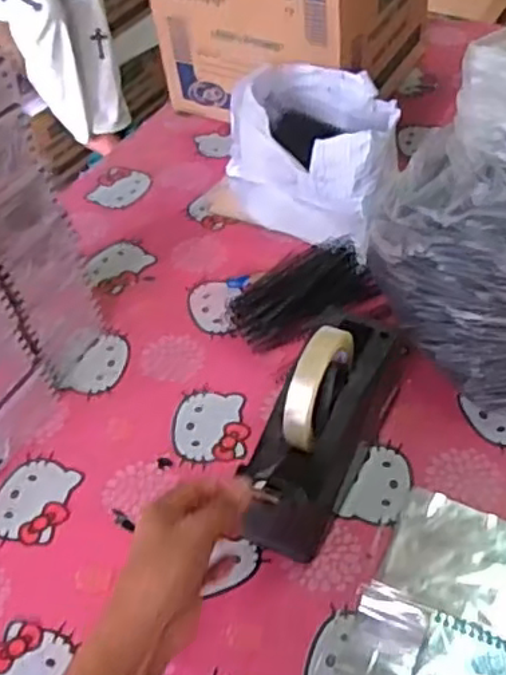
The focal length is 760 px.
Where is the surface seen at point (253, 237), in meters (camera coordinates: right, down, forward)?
(0.002, -0.121, 0.915)

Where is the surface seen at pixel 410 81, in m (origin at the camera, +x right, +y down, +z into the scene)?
(0.239, -0.390, 1.118)

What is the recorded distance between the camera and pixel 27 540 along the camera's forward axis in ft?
2.256

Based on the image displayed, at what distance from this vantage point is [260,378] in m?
0.768

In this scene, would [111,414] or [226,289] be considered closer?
[111,414]

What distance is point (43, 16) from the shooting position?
1938 mm

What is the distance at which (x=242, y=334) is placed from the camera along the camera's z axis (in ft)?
2.599

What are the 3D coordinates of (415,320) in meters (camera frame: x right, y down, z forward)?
(0.154, -0.016, 0.702)

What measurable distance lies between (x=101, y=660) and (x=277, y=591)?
204 mm

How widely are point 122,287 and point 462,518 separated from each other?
1.538 ft

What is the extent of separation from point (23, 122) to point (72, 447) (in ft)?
0.984

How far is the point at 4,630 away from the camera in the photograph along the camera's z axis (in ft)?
2.078

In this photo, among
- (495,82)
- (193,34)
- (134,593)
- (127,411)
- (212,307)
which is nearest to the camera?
(134,593)

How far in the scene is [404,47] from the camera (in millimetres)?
1113

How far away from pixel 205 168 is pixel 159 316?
0.917ft

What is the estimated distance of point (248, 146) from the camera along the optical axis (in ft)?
3.031

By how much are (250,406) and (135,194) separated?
0.400 metres

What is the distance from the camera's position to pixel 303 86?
0.960 metres

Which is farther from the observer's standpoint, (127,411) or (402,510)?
(127,411)

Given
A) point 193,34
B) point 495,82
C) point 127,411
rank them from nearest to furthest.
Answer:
point 495,82 < point 127,411 < point 193,34

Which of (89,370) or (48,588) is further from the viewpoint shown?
(89,370)

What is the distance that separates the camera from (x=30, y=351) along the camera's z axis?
0.742 metres

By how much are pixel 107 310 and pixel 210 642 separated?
401 millimetres
